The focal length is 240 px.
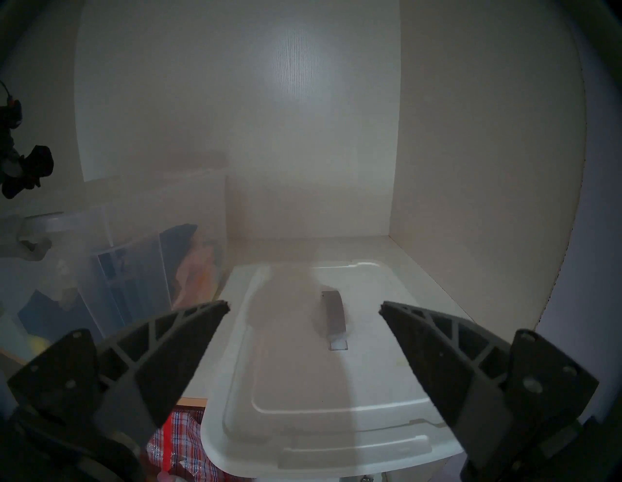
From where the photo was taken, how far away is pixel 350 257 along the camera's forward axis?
0.590 meters

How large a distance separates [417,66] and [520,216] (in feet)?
1.398

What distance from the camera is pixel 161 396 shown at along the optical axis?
0.204 feet

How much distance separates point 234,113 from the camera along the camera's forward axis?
23.51 inches

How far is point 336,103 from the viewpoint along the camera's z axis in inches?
23.56

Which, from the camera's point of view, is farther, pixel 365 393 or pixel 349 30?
pixel 349 30

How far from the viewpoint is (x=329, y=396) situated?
23.8cm

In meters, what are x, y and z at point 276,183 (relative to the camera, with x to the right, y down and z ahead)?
(-0.088, -0.155, 0.667)

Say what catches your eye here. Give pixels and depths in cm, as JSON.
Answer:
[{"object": "lid", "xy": [322, 404], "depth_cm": 23.0}]

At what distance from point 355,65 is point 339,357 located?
0.662 meters

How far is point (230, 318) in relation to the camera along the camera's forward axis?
37.1cm

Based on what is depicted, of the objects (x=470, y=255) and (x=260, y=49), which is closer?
(x=470, y=255)

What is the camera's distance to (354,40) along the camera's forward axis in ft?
1.770

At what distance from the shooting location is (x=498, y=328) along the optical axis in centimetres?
29.9

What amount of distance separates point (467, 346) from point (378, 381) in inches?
8.89

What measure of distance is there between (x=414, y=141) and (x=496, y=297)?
1.310 ft

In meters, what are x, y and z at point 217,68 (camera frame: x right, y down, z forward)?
(-0.233, -0.436, 0.553)

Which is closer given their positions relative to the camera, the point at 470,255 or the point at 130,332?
the point at 130,332
